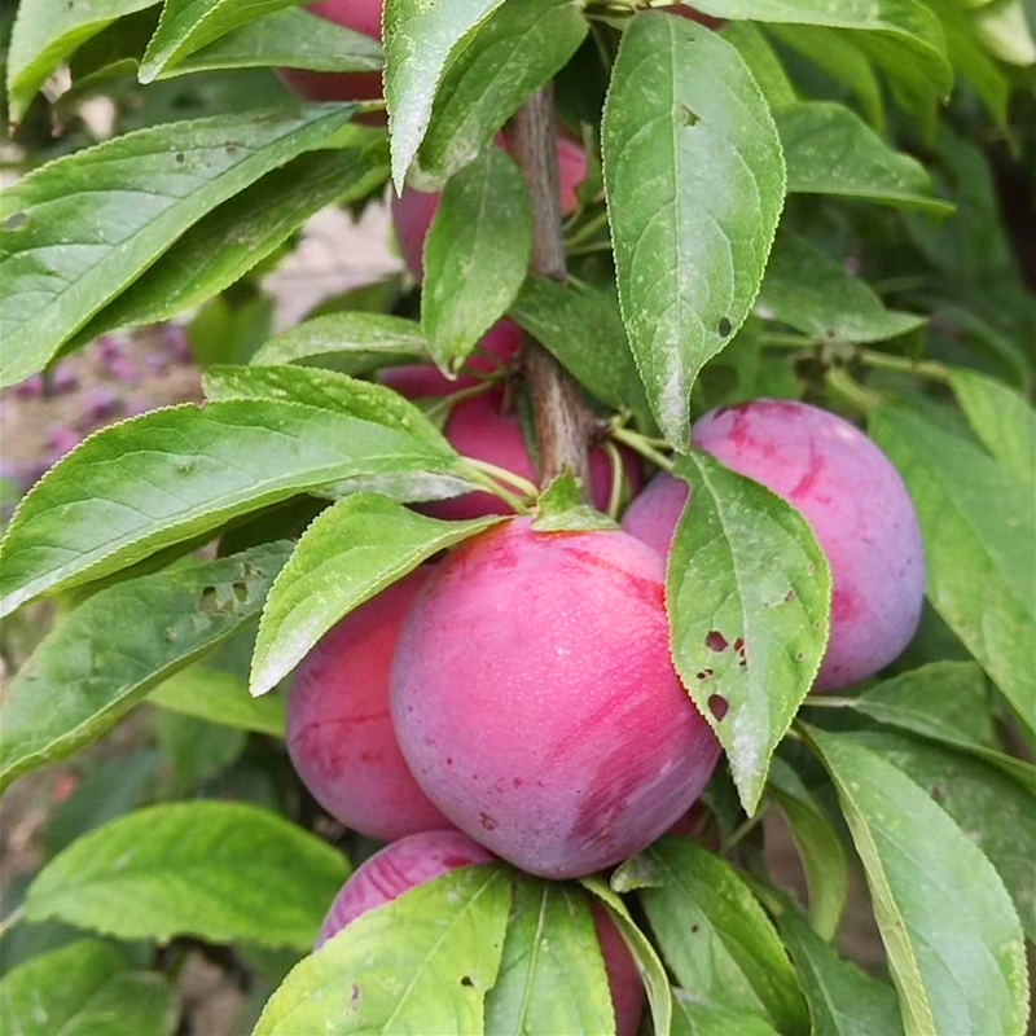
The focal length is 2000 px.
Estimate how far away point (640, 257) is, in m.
0.304
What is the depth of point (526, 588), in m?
0.315
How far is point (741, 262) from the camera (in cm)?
30.6
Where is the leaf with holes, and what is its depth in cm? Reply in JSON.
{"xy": [688, 202], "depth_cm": 30.8}
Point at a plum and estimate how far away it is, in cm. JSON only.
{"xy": [548, 698], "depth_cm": 30.8}
